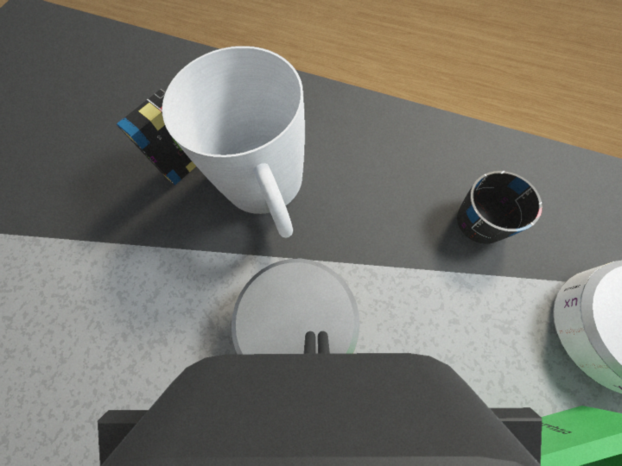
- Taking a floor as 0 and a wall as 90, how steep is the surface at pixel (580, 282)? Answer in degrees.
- 90 deg.
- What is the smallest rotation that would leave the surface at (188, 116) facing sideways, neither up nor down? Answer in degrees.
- 3 deg.
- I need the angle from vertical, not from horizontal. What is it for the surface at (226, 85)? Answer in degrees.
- 4 deg.
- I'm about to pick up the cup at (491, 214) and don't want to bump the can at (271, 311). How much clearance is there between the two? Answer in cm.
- 10.4 cm.
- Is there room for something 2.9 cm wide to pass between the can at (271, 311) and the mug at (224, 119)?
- No.
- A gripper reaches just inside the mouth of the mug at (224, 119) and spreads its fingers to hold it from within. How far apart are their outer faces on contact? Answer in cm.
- 8.5 cm.
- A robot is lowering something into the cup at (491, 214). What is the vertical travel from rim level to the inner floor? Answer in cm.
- 3.5 cm.
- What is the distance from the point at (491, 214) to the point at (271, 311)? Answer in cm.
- 19.3 cm.
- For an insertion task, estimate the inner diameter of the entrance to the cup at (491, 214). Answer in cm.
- 4.5 cm.
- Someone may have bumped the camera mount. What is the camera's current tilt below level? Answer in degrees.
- 69 deg.
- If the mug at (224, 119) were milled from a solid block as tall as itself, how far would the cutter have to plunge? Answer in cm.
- 9.2 cm.
